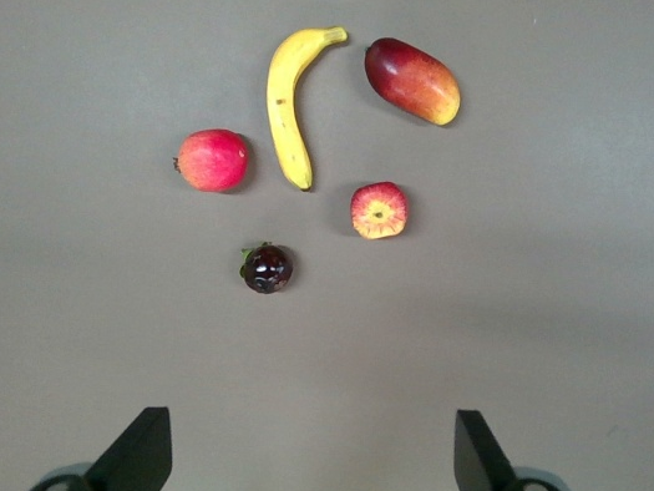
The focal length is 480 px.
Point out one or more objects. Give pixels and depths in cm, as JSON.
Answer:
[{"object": "small dark round fruit", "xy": [268, 268], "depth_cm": 58.3}, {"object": "smooth red fruit", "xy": [214, 160], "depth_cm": 54.8}, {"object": "long yellow banana", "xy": [289, 105], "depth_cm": 56.3}, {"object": "red-yellow mango-like fruit", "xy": [414, 81], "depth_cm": 52.1}, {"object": "streaked red apple", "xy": [380, 212], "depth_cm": 54.4}]

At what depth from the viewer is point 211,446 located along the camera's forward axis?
690 mm

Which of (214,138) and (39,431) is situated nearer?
(214,138)

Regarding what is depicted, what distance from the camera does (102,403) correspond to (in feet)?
2.290

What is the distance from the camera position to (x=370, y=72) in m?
0.537

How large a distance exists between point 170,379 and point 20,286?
0.801 feet

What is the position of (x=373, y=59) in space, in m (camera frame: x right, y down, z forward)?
(0.051, -0.205, 0.532)

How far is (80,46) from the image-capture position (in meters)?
0.612

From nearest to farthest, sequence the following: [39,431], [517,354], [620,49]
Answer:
[620,49] < [517,354] < [39,431]

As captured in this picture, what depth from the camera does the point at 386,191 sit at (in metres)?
0.543

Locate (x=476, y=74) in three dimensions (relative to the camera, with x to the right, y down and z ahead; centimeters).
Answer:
(17.6, -20.2, 56.5)

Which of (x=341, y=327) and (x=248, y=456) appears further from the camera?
(x=248, y=456)

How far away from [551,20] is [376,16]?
0.657 feet

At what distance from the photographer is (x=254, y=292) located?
0.643 meters

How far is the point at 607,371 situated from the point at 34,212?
78.6 centimetres

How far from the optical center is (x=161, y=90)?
0.610 meters

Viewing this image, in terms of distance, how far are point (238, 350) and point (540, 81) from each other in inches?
20.08

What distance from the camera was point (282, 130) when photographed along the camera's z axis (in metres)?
0.564
